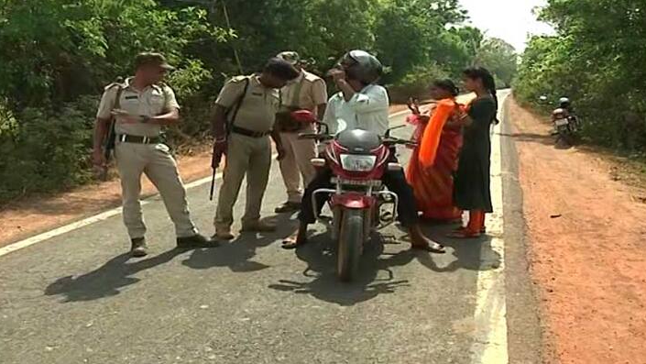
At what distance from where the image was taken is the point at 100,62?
12.5 metres

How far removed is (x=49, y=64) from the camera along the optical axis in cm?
1124

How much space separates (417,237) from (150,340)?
290 cm

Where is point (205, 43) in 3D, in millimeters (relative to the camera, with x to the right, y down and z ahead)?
(-2964, -3497, 19583)

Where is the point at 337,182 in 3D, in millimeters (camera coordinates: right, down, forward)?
(111, 0, 5843)

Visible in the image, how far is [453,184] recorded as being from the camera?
737 centimetres

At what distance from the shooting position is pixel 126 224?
6314 mm

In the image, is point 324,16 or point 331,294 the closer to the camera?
point 331,294

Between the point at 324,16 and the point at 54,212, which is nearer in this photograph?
the point at 54,212

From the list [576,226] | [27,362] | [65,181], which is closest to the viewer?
[27,362]

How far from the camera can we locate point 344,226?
18.3ft

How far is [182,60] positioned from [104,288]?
11.2 meters

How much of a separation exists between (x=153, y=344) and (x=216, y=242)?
2484 millimetres

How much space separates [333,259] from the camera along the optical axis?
6.38m

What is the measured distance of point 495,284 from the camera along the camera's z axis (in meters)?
5.69

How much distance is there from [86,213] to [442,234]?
3.79m

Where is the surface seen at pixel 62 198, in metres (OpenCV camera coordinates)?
(-3.11, 0.20, 9.27)

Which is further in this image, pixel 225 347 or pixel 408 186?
pixel 408 186

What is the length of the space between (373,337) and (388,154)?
6.67 ft

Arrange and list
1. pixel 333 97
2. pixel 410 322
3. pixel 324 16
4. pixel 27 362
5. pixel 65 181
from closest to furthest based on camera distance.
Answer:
pixel 27 362, pixel 410 322, pixel 333 97, pixel 65 181, pixel 324 16

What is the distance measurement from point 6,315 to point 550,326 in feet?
11.0

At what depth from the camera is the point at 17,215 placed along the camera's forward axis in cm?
806

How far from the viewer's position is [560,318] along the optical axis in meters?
5.02
